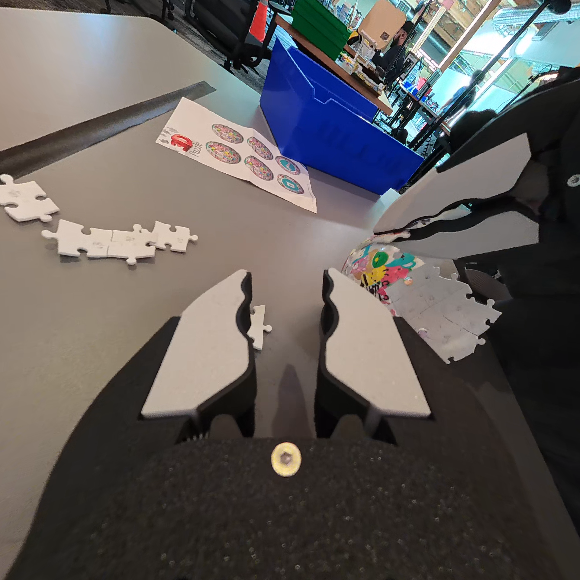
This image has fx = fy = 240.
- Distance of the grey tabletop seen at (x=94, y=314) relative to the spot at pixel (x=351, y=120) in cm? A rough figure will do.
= 42
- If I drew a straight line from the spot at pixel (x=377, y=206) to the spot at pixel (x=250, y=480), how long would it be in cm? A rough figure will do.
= 53
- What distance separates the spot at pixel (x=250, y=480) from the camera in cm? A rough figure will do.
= 5
